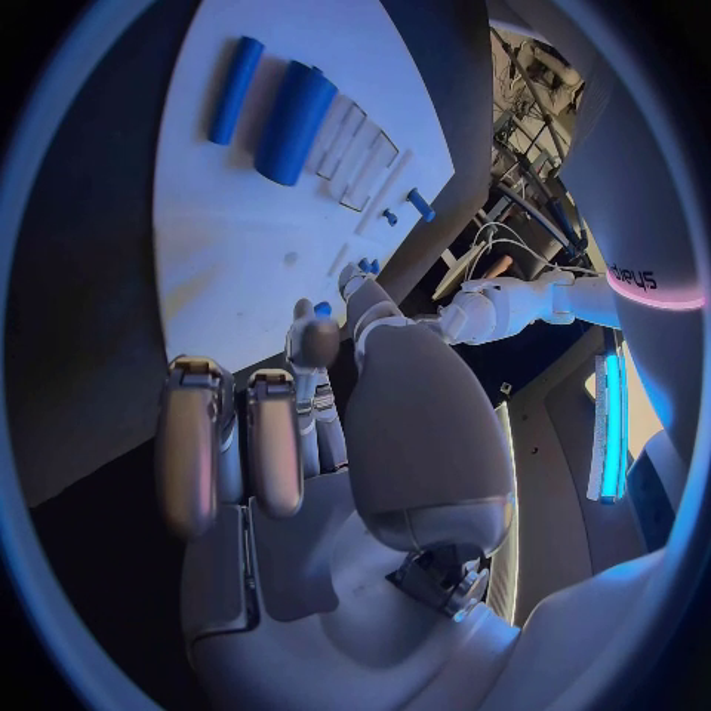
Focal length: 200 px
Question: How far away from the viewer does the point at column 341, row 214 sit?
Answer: 0.198 m.

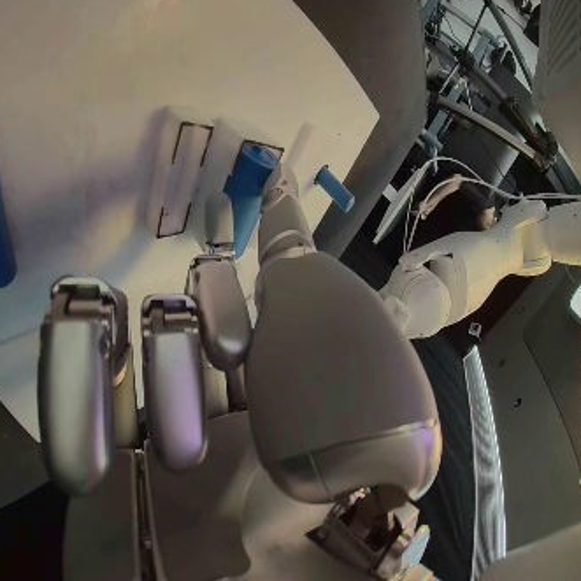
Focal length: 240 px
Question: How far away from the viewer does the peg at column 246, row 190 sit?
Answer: 0.120 m.

